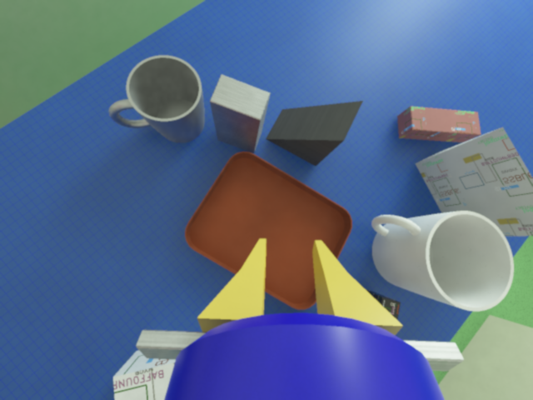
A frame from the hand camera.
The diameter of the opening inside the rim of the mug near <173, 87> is 2.8 in.
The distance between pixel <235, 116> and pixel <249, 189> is 4.1 in.
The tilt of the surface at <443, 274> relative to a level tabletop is 88°.
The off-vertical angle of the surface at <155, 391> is 90°.
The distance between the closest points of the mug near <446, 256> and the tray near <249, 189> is 0.9 in.
